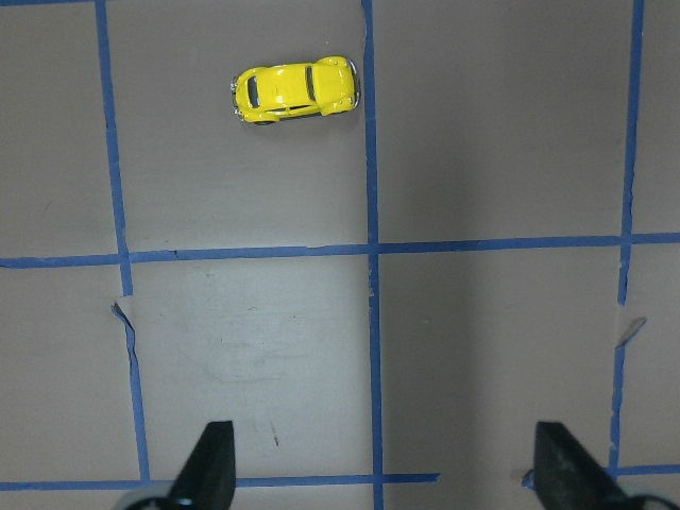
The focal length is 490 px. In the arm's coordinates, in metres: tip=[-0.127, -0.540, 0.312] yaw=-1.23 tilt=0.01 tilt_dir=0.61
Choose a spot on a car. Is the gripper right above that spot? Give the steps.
Car: at (322, 87)
Going straight down, the gripper lands at: (359, 283)
Gap right in the picture ≈ -0.029 m
Gap up in the picture ≈ 0.177 m
Picture right, in the arm's axes = (cos(yaw), sin(yaw)) = (cos(-1.23), sin(-1.23)) = (0.334, -0.942)
Picture up, in the arm's axes = (-sin(yaw), cos(yaw)) = (0.942, 0.334)
Move = gap right × picture right + gap up × picture up = -0.029 × (0.334, -0.942) + 0.177 × (0.942, 0.334) = (0.157, 0.086) m
New position = tip + move = (-0.127, -0.540) + (0.157, 0.086) = (0.030, -0.454) m
Distance to move = √(0.157² + 0.086²) = 0.179 m
Lined up (within 0.02 m)? 0.179 ≥ 0.02, so no
